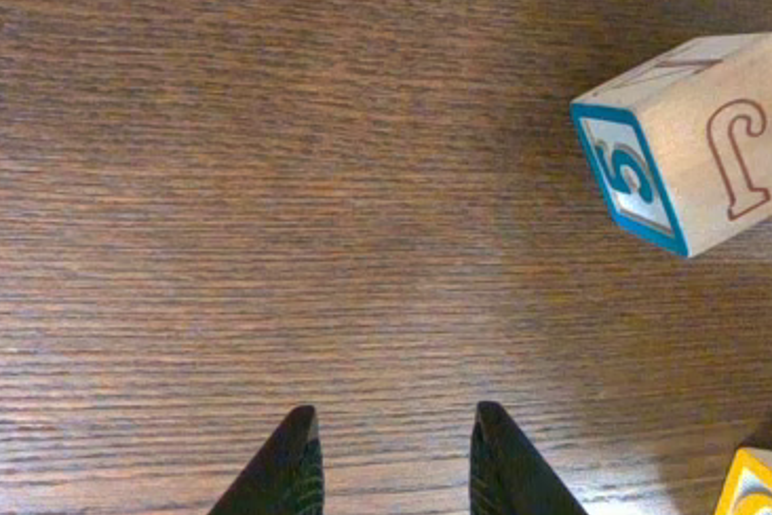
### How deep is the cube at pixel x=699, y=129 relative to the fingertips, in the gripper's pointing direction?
About 39 millimeters, forward only.

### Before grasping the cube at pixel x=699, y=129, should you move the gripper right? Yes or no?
yes

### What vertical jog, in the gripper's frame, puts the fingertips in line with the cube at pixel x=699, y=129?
It's 31 millimeters up.

